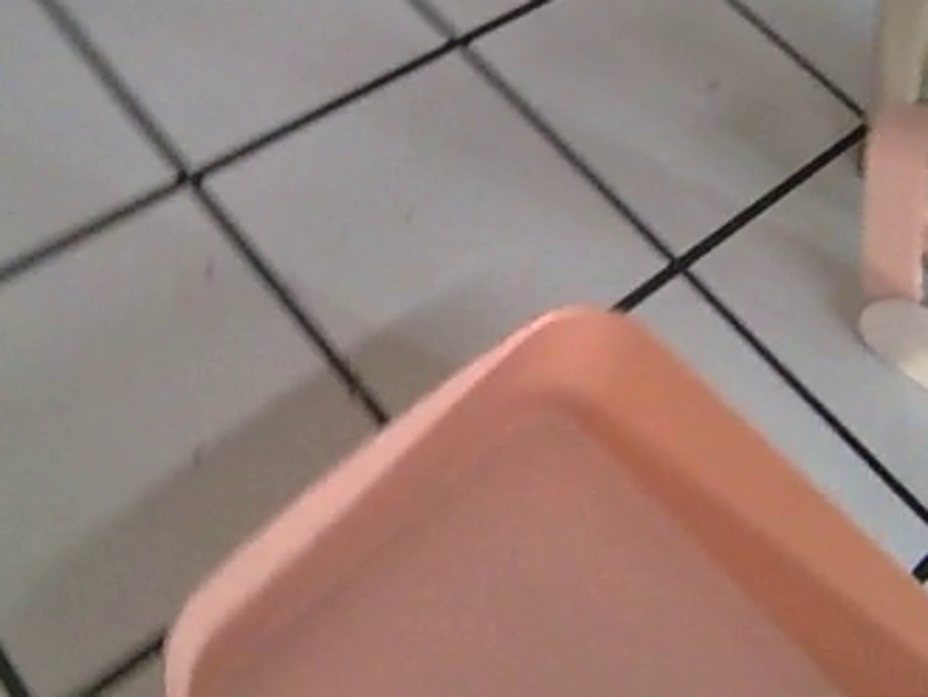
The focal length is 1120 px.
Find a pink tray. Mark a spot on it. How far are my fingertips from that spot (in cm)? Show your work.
Where the fingertips would meet: pixel (462, 590), depth ≈ 9.4 cm
Pink tray: pixel (568, 622), depth ≈ 25.6 cm
Forward = object depth − fingertip depth = 25.6 − 9.4 = 16.2 cm
Right of the fingertips ≈ 2.7 cm
Down from the fingertips ≈ 6.6 cm
Distance = √(forward² + right² + down²) = √(16.2² + 2.7² + 6.6²) = 17.7 cm
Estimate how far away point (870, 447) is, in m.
0.300
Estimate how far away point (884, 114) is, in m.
0.283
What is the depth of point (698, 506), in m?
0.268
